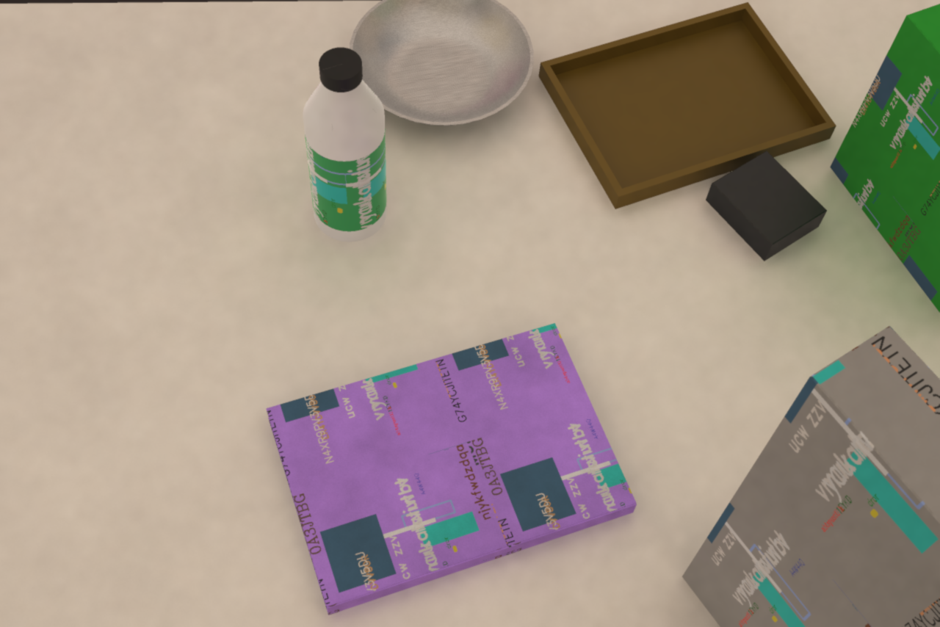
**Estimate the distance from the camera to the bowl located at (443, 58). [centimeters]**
It's 106.7 centimeters away.

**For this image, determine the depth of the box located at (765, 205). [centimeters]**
Approximately 97.6 centimeters.

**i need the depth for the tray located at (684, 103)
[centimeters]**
Around 105.5 centimeters.

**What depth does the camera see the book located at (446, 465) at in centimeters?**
Somewhere near 85.7 centimeters.

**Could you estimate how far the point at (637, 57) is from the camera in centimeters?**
Looks like 108.0 centimeters.

